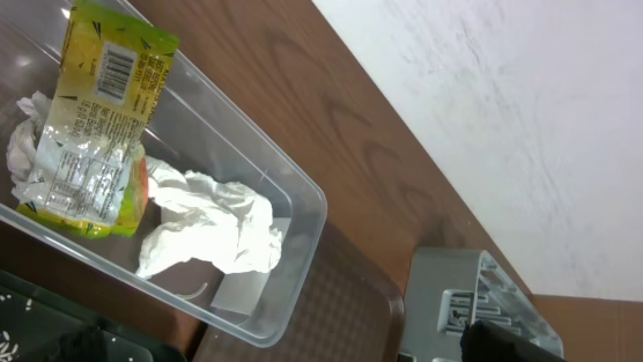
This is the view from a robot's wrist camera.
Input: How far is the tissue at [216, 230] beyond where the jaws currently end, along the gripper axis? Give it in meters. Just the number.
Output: 0.178
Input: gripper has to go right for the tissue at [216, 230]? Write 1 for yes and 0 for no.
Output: 0
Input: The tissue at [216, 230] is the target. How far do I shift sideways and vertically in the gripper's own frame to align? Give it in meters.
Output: left 0.049, down 0.068
